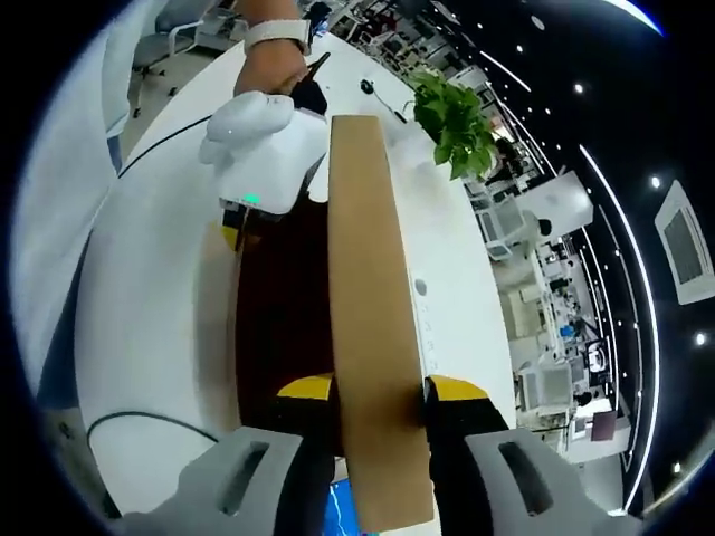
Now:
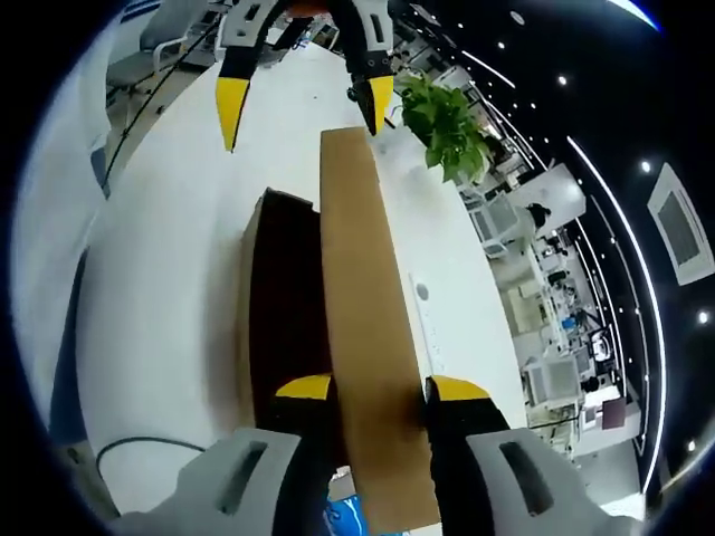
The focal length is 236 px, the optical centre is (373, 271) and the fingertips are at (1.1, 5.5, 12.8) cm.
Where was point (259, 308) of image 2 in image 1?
[252, 297]
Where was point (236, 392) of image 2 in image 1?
[225, 377]
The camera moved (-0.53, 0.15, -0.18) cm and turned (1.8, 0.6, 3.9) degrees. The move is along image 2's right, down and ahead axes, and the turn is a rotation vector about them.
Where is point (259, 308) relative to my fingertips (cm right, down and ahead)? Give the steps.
Match in image 1: (252, 297)
Lens distortion: small
Without the rotation = (252, 297) rotated by (-1.8, -0.6, -3.9) degrees = (251, 313)
Shift in x = 251 − 259 = -8 px, too small to triangulate
Depth ≈ 17.9 cm
Right of the camera ≈ -9.5 cm
Down from the camera ≈ 3.1 cm
From the fingertips = (right, down, depth) − fingertips = (-9.5, 3.1, 17.9) − (1.1, 5.5, 12.8) = (-10.6, -2.4, 5.1) cm
Between the fingers? no
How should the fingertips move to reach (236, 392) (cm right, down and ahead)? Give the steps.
Match in image 1: (225, 377)
Lens distortion: too large to triangulate
Depth ≈ 20.0 cm
Right of the camera ≈ -14.9 cm
Down from the camera ≈ 13.2 cm
From the fingertips = (right, down, depth) − fingertips = (-14.9, 13.2, 20.0) − (1.1, 5.5, 12.8) = (-16.0, 7.7, 7.2) cm
Between the fingers? no
